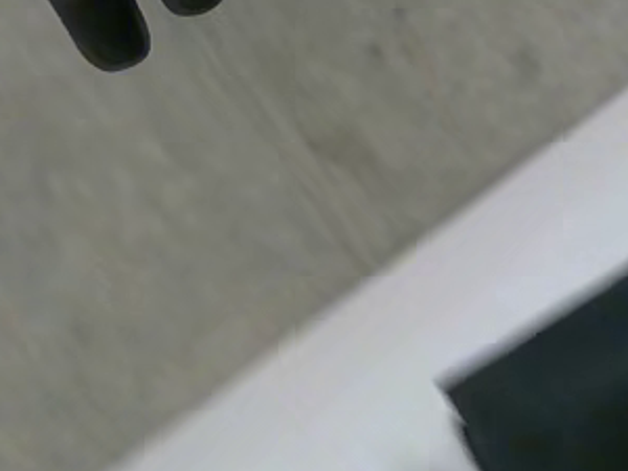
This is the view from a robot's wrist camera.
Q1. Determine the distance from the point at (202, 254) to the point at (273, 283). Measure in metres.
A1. 0.059 metres.

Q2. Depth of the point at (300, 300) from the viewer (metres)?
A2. 0.663 metres.

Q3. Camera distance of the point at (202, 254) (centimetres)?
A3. 64.3 centimetres.

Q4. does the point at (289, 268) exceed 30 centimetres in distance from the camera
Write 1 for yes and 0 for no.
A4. 1

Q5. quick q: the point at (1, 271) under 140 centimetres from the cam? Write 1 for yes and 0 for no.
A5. 1

